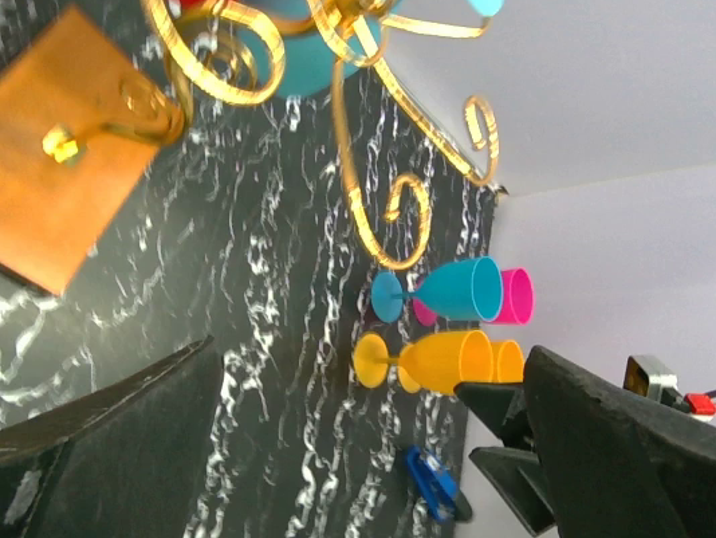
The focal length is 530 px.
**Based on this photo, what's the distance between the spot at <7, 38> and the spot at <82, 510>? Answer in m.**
~0.471 meters

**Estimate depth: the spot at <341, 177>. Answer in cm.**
The depth is 71.9 centimeters.

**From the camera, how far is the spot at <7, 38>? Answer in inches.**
Roughly 16.8 inches.

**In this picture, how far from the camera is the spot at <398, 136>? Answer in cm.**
The spot at <398, 136> sits about 83.7 centimeters away.

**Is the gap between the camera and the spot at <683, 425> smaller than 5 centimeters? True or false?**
false

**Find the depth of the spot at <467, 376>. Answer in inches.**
It's about 25.4 inches away.

